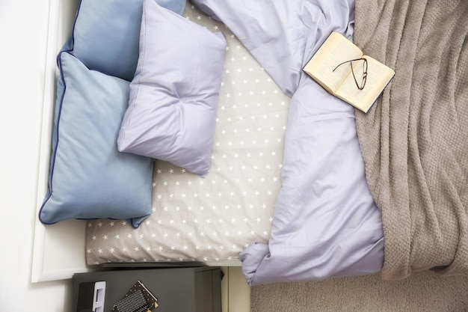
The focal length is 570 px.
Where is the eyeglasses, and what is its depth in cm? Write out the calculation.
Pixel: (353, 72)
Edges: (350, 60), (365, 85)
Size in the image = sqrt((365 - 350)^2 + (85 - 60)^2) = 29 px
Physical size: about 9.6 cm
Distance = focal length * physical size / size in the image = 570 * 9.6 / 29 = 188.7 cm
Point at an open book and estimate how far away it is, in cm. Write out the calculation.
Pixel: (348, 72)
Edges: (315, 52), (381, 92)
Size in the image = sqrt((381 - 315)^2 + (92 - 52)^2) = 77 px
Physical size: about 25.8 cm
Distance = focal length * physical size / size in the image = 570 * 25.8 / 77 = 191.0 cm
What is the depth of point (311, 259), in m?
1.81
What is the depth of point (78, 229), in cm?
199.6
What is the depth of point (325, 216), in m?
1.81
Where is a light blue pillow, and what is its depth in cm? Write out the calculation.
Pixel: (93, 152)
Edges: (78, 59), (103, 216)
Size in the image = sqrt((103 - 78)^2 + (216 - 59)^2) = 159 px
Physical size: about 50.1 cm
Distance = focal length * physical size / size in the image = 570 * 50.1 / 159 = 179.6 cm
